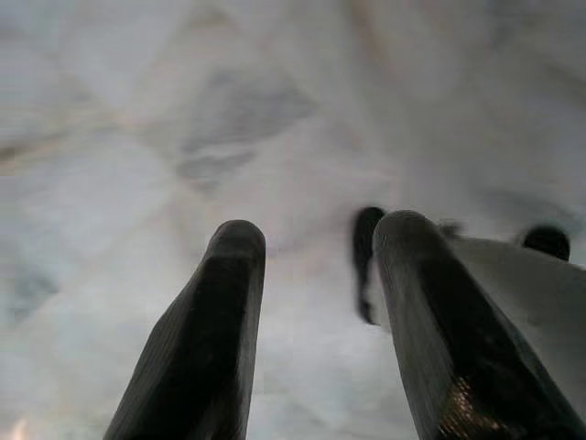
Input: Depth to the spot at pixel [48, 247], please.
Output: 71.8 cm
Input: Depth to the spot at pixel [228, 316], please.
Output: 6.1 cm
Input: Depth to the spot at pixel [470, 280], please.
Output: 7.2 cm
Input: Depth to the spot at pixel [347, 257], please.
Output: 61.0 cm
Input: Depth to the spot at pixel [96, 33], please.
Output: 75.8 cm
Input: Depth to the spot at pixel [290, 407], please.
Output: 62.9 cm
